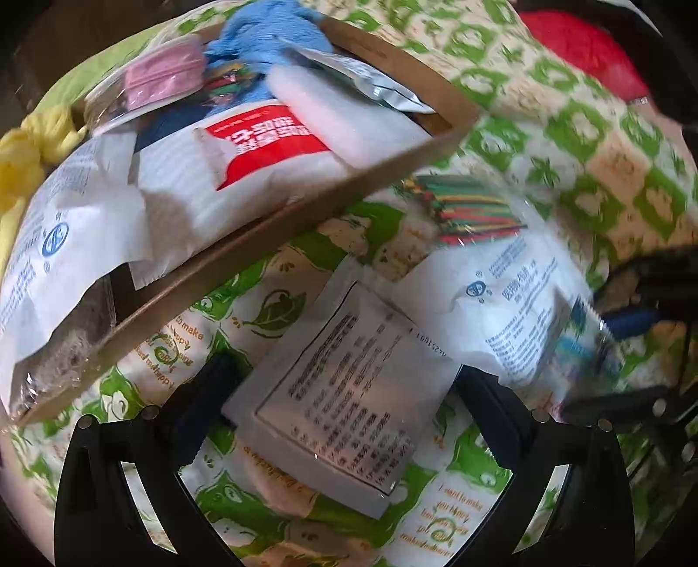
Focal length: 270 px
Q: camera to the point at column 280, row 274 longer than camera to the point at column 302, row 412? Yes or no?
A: yes
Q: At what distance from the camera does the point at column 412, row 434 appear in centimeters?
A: 8.5cm, roughly.
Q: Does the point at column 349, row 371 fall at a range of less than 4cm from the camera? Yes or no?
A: no
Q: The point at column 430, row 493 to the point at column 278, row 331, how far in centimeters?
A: Approximately 9.1cm.
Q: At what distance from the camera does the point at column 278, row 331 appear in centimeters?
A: Depth: 9.9cm.
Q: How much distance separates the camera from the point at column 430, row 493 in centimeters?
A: 8.0cm or so.
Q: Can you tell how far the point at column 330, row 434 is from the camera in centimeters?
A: 8.2cm or so.
